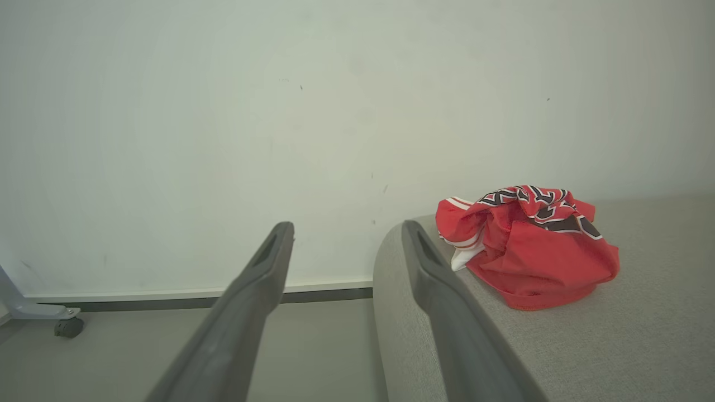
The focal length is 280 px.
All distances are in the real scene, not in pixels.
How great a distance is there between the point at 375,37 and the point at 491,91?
0.281 m

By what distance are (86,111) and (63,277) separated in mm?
518

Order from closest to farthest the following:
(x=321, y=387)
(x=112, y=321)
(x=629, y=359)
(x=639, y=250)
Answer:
(x=629, y=359) → (x=639, y=250) → (x=321, y=387) → (x=112, y=321)

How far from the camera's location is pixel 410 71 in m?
0.579

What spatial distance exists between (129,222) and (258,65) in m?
0.536

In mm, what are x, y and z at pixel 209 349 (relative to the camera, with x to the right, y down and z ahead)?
(-35, 30, 63)

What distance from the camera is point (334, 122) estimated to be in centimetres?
62.0

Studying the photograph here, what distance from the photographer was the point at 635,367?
22.7 centimetres

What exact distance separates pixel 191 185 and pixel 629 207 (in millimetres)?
944

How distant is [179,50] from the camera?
0.549 meters

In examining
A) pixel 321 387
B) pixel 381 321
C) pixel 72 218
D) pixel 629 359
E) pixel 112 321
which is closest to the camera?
pixel 629 359

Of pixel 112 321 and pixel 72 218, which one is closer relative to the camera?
pixel 72 218

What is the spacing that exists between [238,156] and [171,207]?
23.5 cm

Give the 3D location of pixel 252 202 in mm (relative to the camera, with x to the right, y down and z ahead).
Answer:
(-270, -54, 694)

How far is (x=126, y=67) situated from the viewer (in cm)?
55.8

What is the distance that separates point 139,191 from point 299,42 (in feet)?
1.755

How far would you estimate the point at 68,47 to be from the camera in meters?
0.533

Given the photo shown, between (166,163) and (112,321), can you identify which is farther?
(112,321)

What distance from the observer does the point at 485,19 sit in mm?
538

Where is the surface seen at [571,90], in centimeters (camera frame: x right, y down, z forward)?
(48.6, -30.3, 59.5)

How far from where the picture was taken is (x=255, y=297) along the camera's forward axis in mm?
81

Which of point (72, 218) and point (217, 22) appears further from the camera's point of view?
point (72, 218)

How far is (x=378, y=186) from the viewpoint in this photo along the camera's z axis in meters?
0.686
